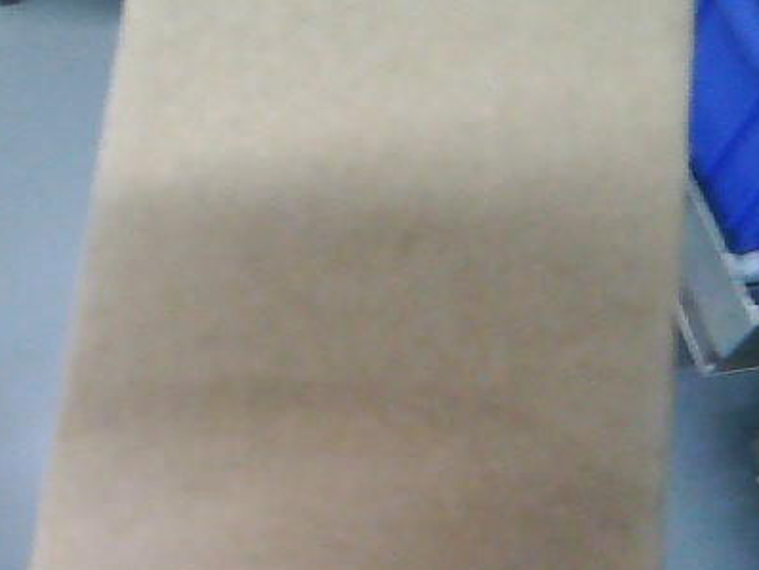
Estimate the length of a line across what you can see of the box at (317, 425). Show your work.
True span ≈ 5.4 cm
Opposite edges: (63, 410), (667, 447)
Span in the image = √((667 - 63)² + (447 - 410)²) = 605 px
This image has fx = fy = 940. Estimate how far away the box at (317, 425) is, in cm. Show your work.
Distance from the camera = focal length × true span / span in the image = 940 × 5.4 / 605 = 8.4 cm
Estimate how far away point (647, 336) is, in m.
0.082
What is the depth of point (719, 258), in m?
0.851
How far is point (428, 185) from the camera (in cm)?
8.6
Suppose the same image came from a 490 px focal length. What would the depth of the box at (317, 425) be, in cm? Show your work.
Distance from the camera = focal length × true span / span in the image = 490 × 5.4 / 605 = 4.4 cm
